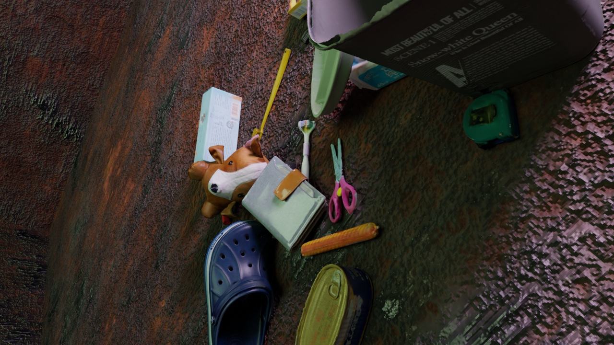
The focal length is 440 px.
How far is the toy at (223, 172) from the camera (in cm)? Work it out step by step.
Opposite edges: (189, 177), (262, 152)
Actual size ≈ 14.2 cm
Size in the image = √((262 − 189)² + (177 − 152)²) = 77 px
Distance = focal length × actual size ÷ size in the image = 440 × 14.2 ÷ 77 = 81.1 cm
